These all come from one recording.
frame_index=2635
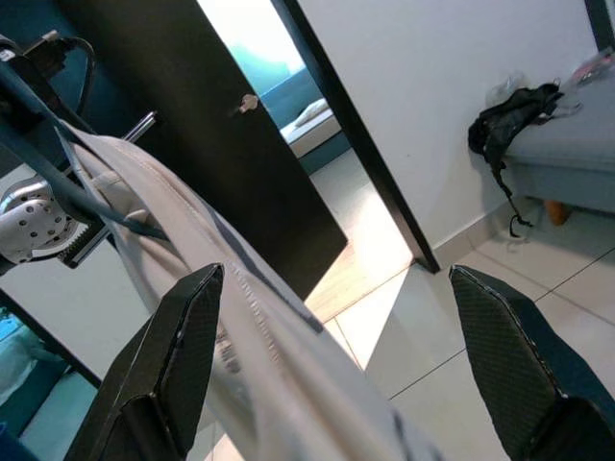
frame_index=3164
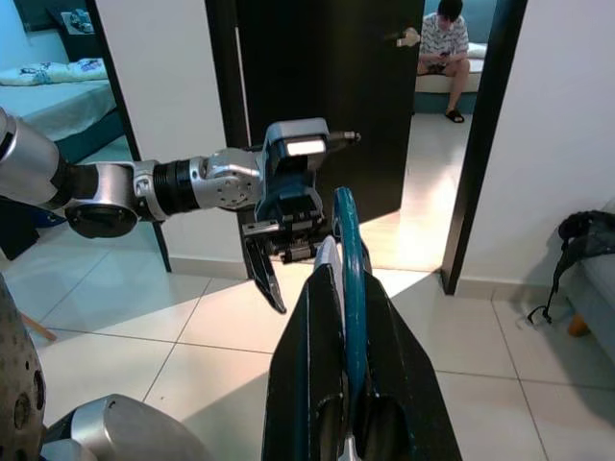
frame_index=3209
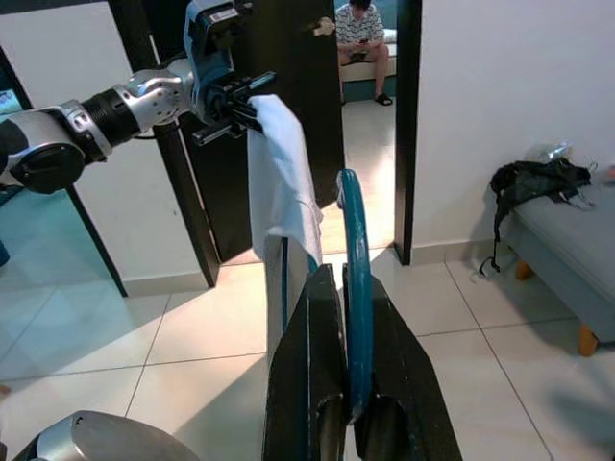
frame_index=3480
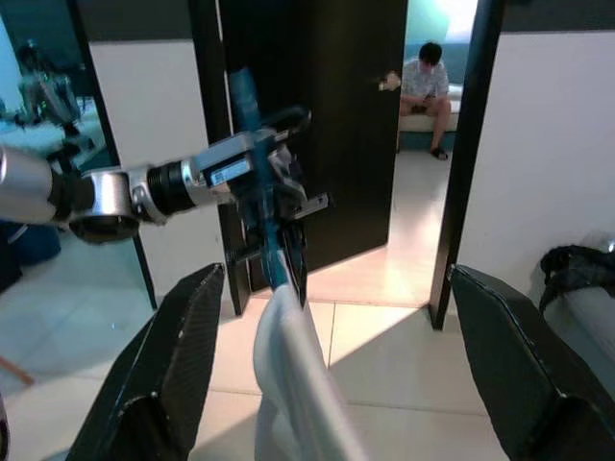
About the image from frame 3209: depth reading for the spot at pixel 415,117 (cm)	114.2
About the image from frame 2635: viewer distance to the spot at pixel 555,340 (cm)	7.8
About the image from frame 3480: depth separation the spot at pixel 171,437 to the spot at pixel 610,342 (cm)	85.7
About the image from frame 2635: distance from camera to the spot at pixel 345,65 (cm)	106.6
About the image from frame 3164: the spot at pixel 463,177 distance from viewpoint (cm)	120.5
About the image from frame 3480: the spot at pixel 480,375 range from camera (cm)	8.8
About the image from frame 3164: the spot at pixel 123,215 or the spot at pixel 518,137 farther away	spot at pixel 518,137
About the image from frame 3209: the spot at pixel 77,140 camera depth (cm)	39.6
